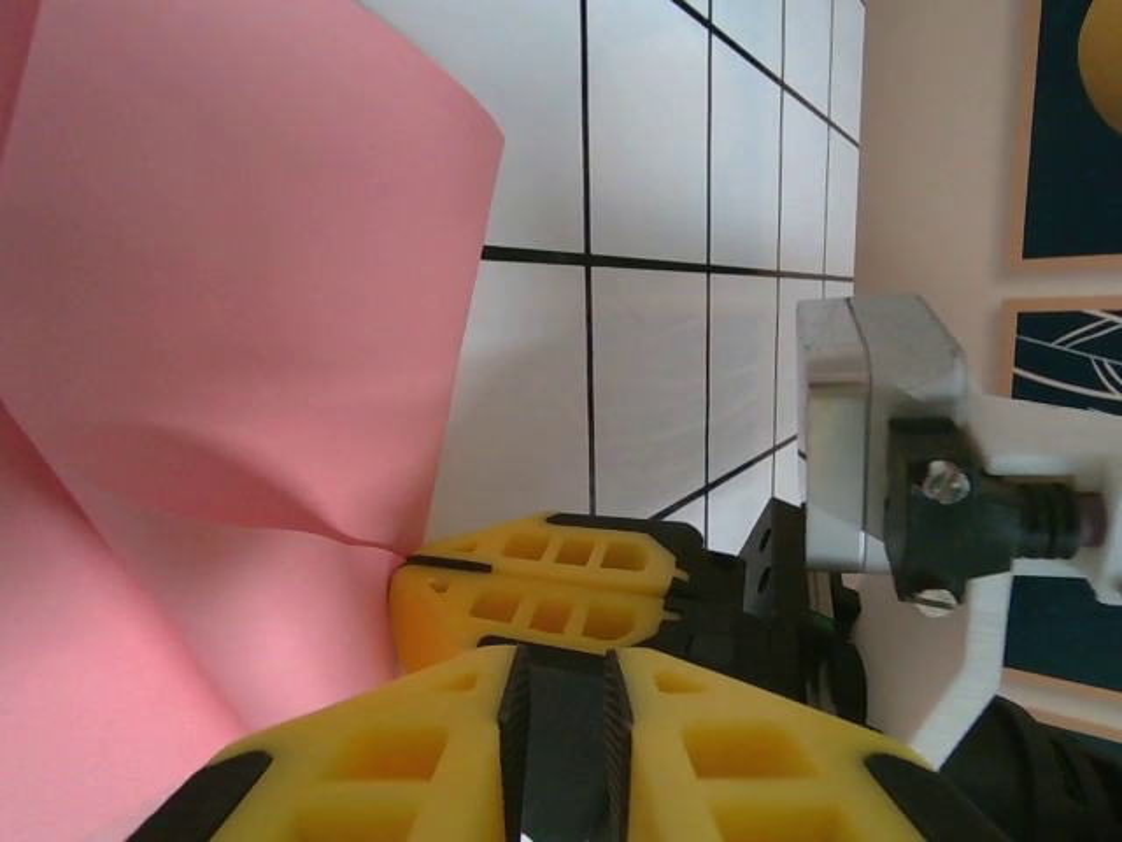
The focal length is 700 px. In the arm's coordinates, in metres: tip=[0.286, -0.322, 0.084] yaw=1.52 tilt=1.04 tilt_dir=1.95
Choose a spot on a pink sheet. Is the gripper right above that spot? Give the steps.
Pink sheet: pixel (248, 185)
Going straight down, the gripper lands at: (246, 582)
Gap right in the picture ~ 0.002 m
Gap up in the picture ~ 0.075 m
Picture right, in the arm's axes = (cos(yaw), sin(yaw)) = (cos(1.52), sin(1.52)) = (0.051, 0.999)
Picture up, in the arm's axes = (-sin(yaw), cos(yaw)) = (-0.999, 0.051)
Move = gap right * picture right + gap up * picture up = 0.002 * (0.051, 0.999) + 0.075 * (-0.999, 0.051) = (-0.075, 0.006) m
New position = tip + move = (0.286, -0.322) + (-0.075, 0.006) = (0.211, -0.316) m
Distance to move = sqrt((-0.075)**2 + 0.006**2) = 0.075 m
Lined up (within 0.02 m)? 0.075 >= 0.02, so no
